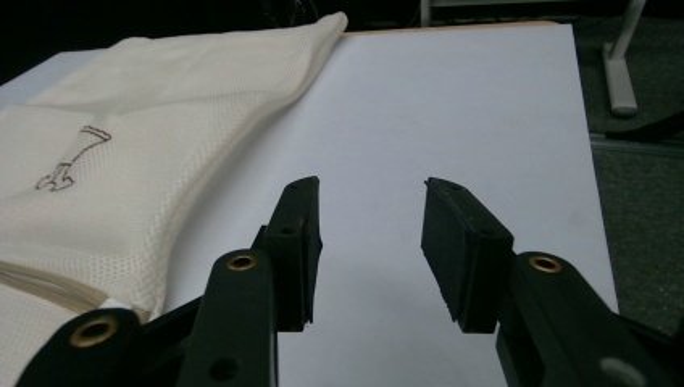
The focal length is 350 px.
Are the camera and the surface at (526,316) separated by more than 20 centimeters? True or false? false
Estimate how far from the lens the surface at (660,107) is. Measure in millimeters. It's 1163 millimeters away.
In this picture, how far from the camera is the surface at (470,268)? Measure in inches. I'd estimate 3.0 inches.
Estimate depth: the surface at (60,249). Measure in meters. 0.235 meters.
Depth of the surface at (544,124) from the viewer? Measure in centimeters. Roughly 24.8 centimeters.
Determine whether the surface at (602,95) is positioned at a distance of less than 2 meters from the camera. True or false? true
